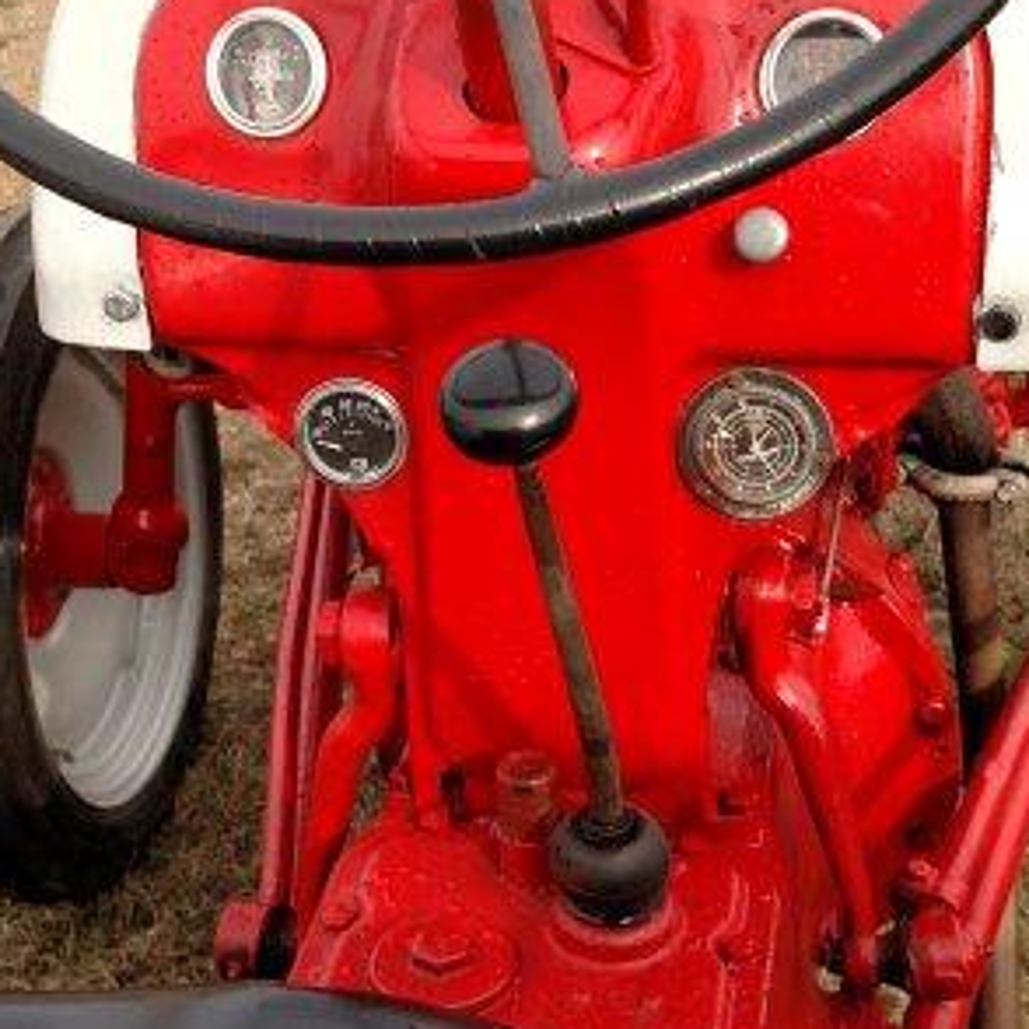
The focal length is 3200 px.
Which one's nearer, the spot at 484,911 or the gear shift lever @ 523,435? Return JSON. Answer: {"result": "gear shift lever @ 523,435"}
camera to the spot at 925,271 distance pls
Report lengths in feet. Return JSON. Answer: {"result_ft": 4.9}
what depth is the spot at 323,134 at
Report lengths in feet. Return JSON. Answer: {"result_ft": 4.9}
I'd like the distance from the camera to the spot at 708,281. Report lengths in feet. Return JSON. Answer: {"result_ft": 4.8}
